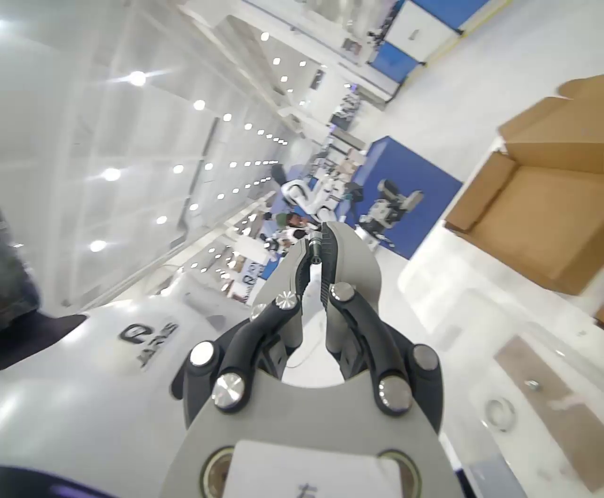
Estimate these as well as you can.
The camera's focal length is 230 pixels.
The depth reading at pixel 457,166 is 208 centimetres.
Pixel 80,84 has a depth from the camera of 218 centimetres.
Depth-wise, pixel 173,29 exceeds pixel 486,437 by 254 centimetres.
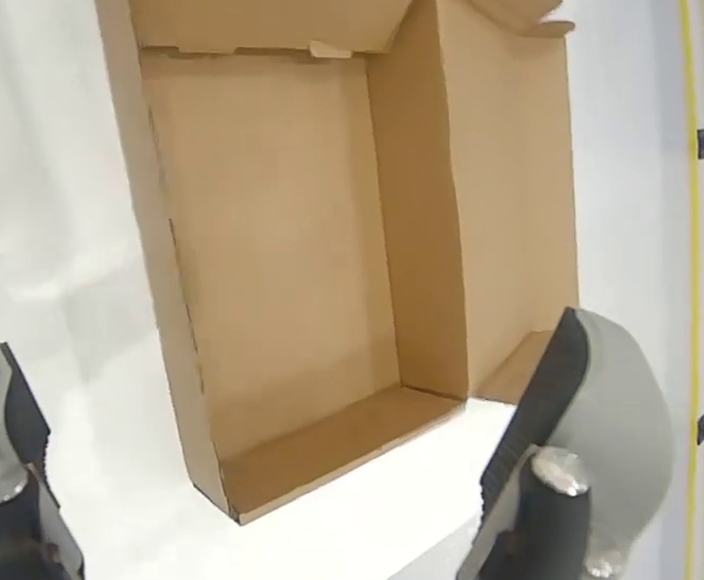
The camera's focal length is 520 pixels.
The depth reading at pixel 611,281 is 230 centimetres.
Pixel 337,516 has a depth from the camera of 43 centimetres.
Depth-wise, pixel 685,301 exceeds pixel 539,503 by 272 centimetres.
